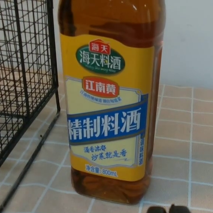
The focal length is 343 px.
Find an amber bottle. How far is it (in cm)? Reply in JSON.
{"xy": [109, 113], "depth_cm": 30.1}
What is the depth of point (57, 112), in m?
0.48
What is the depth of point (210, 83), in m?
0.61
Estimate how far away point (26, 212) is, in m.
0.33
